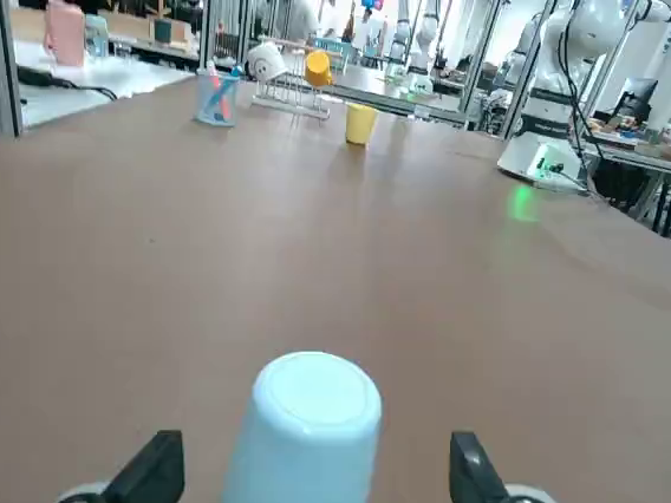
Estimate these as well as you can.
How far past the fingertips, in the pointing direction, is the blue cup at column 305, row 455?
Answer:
2.5 cm
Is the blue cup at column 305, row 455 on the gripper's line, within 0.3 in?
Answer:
No
